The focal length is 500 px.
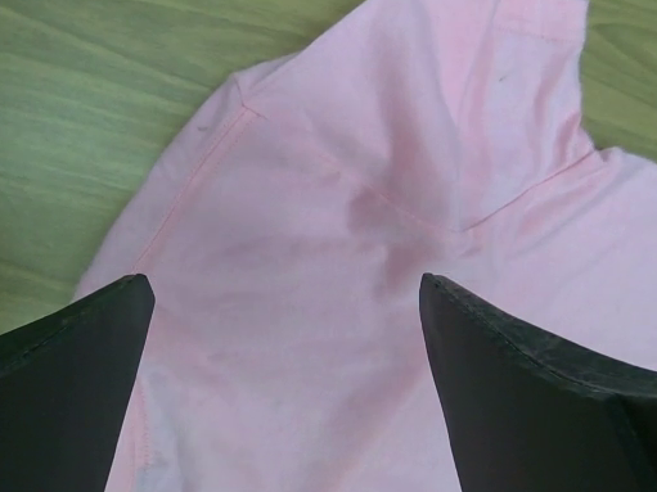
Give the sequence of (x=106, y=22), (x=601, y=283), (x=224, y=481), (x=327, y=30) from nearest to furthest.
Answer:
(x=106, y=22) → (x=327, y=30) → (x=224, y=481) → (x=601, y=283)

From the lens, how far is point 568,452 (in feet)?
0.23

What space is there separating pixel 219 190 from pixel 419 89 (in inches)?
4.21

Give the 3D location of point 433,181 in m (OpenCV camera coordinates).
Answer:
(0.052, -0.032, 0.251)

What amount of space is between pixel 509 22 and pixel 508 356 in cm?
21.1

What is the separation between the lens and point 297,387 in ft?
0.83

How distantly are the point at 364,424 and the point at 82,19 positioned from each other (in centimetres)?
23.2

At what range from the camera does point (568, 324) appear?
0.28 m

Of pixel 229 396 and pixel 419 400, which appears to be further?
pixel 419 400

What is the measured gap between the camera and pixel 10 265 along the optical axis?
0.21 meters

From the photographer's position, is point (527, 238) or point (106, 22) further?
point (527, 238)

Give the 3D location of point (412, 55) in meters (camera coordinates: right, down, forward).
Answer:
(0.039, -0.090, 0.237)

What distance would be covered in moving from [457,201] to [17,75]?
0.21m

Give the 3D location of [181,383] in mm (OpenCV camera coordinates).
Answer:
(-70, 65, 238)

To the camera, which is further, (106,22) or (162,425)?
(162,425)

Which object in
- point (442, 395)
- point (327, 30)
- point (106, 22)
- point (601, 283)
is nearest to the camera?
point (442, 395)

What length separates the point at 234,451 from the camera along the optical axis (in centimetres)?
25.0

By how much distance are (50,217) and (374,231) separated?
148 millimetres

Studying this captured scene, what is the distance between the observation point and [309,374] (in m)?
0.25

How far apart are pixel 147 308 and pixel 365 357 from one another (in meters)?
0.14

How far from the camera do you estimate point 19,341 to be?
0.298 feet

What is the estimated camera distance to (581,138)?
26.6cm

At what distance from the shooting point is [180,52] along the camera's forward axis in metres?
0.21
